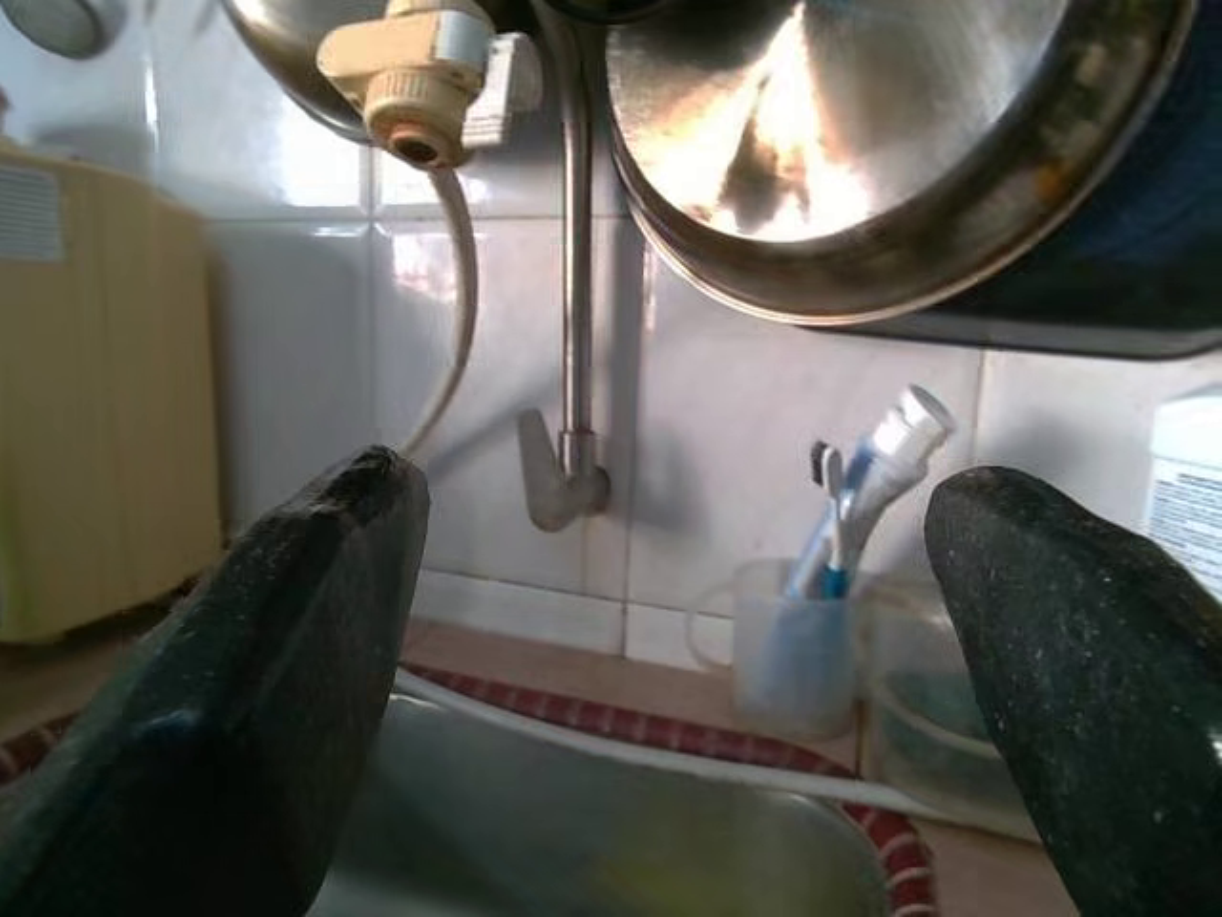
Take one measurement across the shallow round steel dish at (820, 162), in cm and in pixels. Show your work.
Real size ≈ 22.4 cm
Edges: (617, 162), (1114, 162)
Size in the image = 1114 − 617 = 497 px
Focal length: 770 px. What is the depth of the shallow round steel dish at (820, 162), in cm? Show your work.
Depth = focal length × real size ÷ size in the image = 770 × 22.4 ÷ 497 = 34.7 cm
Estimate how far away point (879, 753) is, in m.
0.348
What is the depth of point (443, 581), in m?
0.522
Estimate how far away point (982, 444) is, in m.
0.404
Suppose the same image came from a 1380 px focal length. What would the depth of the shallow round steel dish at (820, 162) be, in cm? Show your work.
Depth = focal length × real size ÷ size in the image = 1380 × 22.4 ÷ 497 = 62.2 cm
